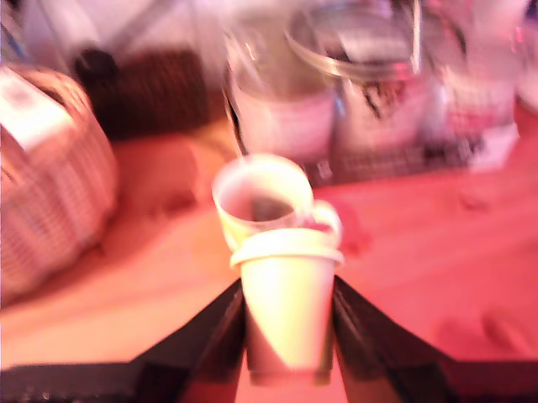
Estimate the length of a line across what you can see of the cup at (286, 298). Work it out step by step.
Actual size ≈ 3.9 cm
Edge pixels: (286, 228), (288, 381)
Apparent size = √((288 − 286)² + (381 − 228)²) = 153 px
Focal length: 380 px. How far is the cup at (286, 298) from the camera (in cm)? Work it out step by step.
Distance = focal length × actual size / apparent size = 380 × 3.9 / 153 = 9.7 cm
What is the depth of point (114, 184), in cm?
38.8
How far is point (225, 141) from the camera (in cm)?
48.6
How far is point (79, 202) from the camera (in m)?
0.335
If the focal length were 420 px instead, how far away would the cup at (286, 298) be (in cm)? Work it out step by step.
Distance = focal length × actual size / apparent size = 420 × 3.9 / 153 = 10.7 cm
